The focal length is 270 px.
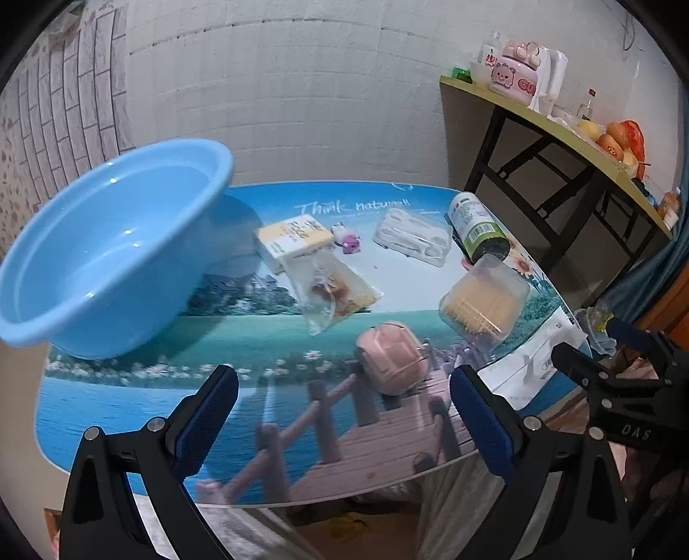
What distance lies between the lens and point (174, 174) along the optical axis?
226 mm

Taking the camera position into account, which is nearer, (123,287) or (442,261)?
(123,287)

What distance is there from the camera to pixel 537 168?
0.767m

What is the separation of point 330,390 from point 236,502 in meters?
0.097

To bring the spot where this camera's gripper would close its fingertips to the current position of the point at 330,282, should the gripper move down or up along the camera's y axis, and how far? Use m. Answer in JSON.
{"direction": "up", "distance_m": 0.042}

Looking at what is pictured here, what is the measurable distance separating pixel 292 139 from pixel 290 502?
2.586 feet

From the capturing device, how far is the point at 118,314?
4.35 inches

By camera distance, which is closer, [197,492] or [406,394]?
[197,492]

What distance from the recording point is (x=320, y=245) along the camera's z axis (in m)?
0.238

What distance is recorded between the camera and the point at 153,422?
60 mm

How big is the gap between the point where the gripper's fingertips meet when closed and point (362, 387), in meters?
0.050

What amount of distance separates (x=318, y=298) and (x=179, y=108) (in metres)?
0.725

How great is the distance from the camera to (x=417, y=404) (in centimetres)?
16.4

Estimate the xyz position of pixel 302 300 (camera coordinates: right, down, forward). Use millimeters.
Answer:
(-32, 7, 204)

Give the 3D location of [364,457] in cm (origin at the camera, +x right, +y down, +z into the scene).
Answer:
(1.3, 10.0, 13.8)

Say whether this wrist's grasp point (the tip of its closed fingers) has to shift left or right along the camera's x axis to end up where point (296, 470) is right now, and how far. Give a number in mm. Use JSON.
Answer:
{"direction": "left", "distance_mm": 28}

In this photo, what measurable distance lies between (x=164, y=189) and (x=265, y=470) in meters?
0.293

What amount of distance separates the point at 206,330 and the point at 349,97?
0.702m

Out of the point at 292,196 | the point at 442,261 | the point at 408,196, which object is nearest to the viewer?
the point at 442,261

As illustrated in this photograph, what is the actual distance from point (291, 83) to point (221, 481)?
0.778 m

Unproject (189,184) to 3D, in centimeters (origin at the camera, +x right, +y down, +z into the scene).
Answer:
(-16.0, -11.2, 22.5)

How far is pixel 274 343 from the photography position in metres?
0.183

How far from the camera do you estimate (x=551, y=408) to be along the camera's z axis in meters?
0.162

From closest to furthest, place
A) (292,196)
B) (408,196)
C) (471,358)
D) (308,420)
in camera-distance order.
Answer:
(308,420), (471,358), (292,196), (408,196)

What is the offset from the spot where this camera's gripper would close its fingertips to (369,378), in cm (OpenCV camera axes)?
(1.8, 2.4, 4.3)

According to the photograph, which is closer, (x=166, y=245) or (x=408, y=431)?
(x=166, y=245)

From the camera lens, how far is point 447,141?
722 mm
